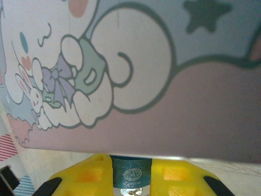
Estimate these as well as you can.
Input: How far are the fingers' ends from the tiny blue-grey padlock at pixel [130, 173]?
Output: Approximately 1.2 cm
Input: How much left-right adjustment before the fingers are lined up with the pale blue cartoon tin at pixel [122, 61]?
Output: 0.3 cm to the left
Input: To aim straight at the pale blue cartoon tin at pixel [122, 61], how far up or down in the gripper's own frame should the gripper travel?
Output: 6.1 cm up
